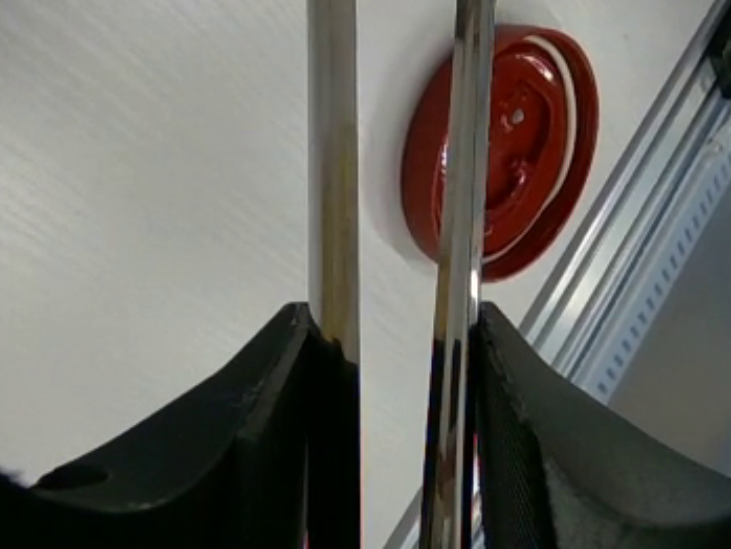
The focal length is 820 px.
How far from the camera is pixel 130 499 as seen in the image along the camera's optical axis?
0.07 m

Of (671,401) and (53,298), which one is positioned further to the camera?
(671,401)

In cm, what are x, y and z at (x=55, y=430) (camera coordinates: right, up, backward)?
(-10.0, -5.0, -26.8)

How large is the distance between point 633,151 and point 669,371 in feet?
0.69

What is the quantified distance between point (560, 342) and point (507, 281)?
3.08 inches

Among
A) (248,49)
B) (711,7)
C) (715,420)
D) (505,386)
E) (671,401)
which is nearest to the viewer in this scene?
(505,386)

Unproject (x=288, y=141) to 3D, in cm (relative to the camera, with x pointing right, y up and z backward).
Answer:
(-2.8, 4.8, -29.2)

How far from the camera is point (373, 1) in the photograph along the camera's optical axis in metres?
0.30

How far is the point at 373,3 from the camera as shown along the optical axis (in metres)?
0.30

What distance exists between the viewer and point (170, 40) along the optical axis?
0.25 m

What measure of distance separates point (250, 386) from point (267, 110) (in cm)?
19.0

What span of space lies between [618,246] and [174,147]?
1.036 feet

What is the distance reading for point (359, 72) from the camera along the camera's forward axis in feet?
1.00

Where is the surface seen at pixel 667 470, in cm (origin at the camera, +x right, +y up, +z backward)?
(2.8, -1.8, -7.7)

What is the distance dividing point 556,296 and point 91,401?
0.28 m

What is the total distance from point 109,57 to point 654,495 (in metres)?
0.21

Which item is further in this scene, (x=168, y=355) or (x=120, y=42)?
(x=168, y=355)

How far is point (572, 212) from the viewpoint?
0.41m

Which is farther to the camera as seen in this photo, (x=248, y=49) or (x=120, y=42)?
(x=248, y=49)

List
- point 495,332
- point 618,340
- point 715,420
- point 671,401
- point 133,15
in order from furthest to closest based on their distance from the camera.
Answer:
1. point 715,420
2. point 671,401
3. point 618,340
4. point 133,15
5. point 495,332

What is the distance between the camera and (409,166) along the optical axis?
0.34 m

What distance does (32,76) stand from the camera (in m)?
0.22

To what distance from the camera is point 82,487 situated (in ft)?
0.23
